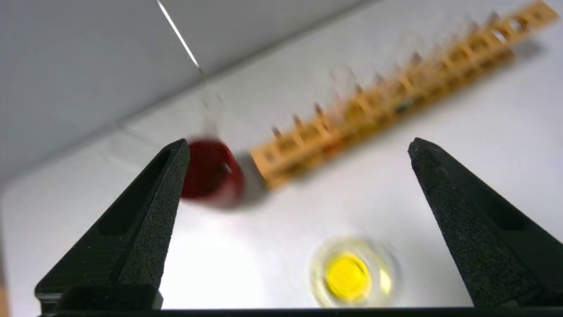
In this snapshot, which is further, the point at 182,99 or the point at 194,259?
the point at 182,99

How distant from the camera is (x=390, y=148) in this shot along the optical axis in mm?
404

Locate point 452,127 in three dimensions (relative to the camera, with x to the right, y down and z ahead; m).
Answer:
(0.248, -0.042, 0.403)

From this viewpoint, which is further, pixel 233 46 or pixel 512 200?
pixel 233 46

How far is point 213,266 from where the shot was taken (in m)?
0.379

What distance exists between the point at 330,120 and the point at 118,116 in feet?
1.145

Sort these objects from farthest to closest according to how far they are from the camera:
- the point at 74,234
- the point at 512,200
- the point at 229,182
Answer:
1. the point at 74,234
2. the point at 512,200
3. the point at 229,182

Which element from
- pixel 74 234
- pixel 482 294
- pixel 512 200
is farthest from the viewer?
pixel 74 234

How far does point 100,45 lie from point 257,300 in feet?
1.233

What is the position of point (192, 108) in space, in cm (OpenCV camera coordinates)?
(-14.2, -7.9, 46.5)

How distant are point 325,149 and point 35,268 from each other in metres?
0.450

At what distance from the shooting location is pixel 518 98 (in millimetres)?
406

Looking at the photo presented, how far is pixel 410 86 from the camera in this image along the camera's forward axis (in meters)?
0.334

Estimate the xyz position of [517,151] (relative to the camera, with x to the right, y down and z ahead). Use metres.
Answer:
(0.323, -0.006, 0.381)

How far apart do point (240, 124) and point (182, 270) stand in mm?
226

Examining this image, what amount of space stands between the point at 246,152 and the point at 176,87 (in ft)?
0.546

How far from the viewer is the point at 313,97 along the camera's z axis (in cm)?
44.4

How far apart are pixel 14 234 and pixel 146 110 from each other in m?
0.271

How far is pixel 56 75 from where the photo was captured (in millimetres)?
356

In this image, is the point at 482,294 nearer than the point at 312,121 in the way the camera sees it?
Yes

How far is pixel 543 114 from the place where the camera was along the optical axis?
1.292 ft

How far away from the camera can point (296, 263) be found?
368 millimetres

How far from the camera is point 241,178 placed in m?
0.375
